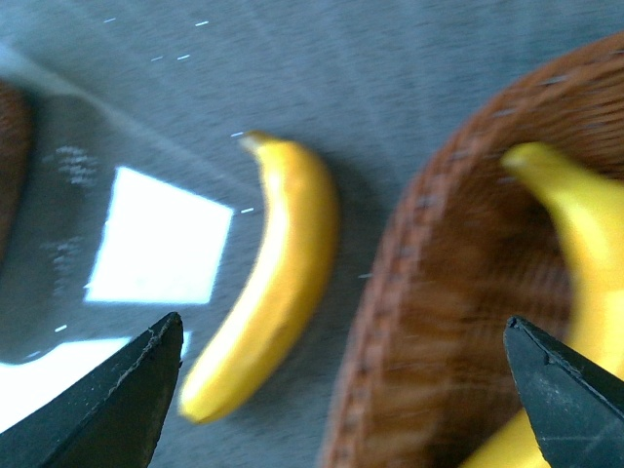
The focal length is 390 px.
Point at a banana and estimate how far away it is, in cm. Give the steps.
Pixel: (269, 316)
Edges: (238, 406), (300, 144)
Size in the image = √((300 − 238)² + (406 − 144)²) = 269 px
Actual size ≈ 15.8 cm
Depth = focal length × actual size / size in the image = 390 × 15.8 / 269 = 22.9 cm
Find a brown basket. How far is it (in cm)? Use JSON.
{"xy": [469, 258], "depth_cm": 18.7}
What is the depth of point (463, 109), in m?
0.23
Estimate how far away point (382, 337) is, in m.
0.16
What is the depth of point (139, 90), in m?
0.35
